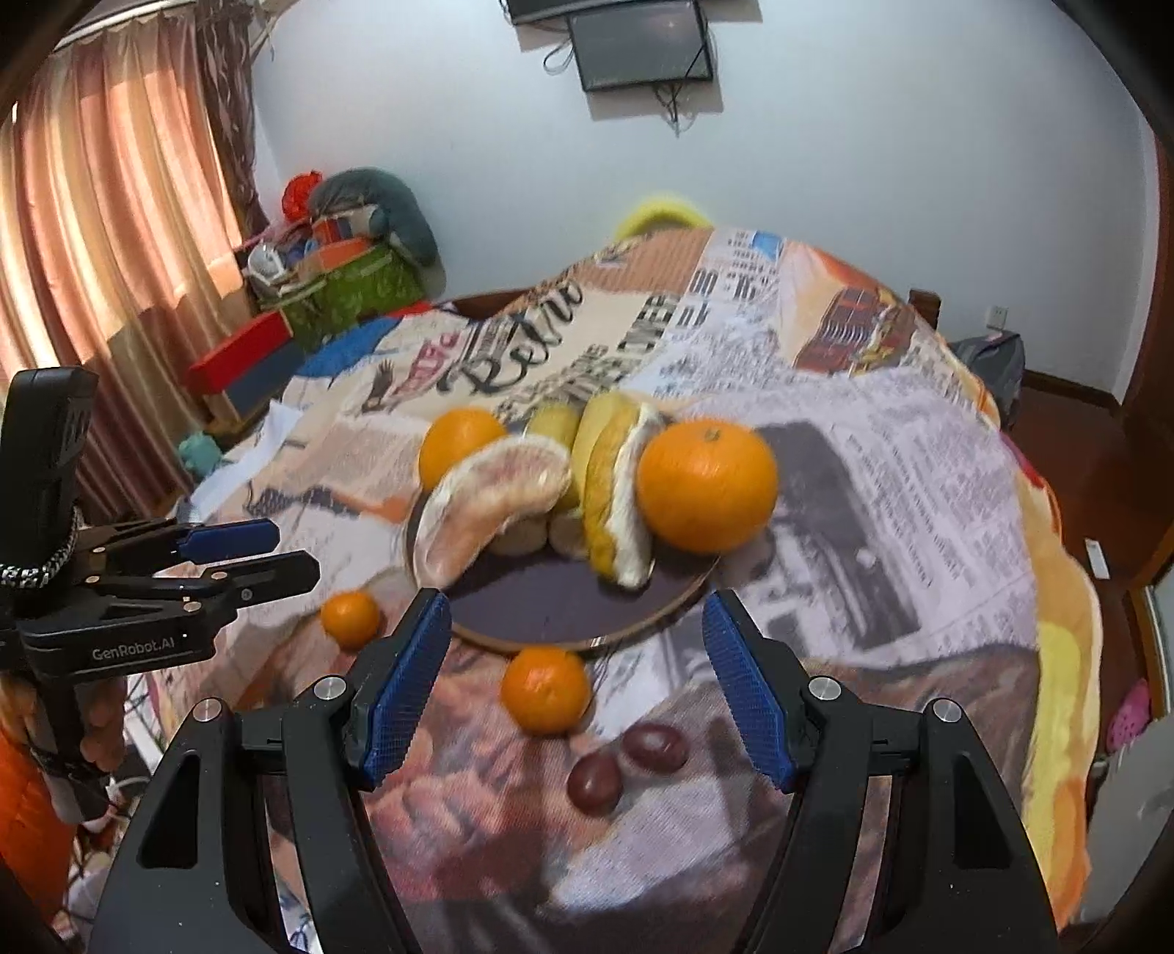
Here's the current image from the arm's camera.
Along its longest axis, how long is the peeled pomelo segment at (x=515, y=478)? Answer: ~9.8 cm.
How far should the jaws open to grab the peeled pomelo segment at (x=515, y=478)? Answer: ~4.3 cm.
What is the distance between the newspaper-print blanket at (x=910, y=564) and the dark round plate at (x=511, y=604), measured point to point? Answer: ~22.5 cm.
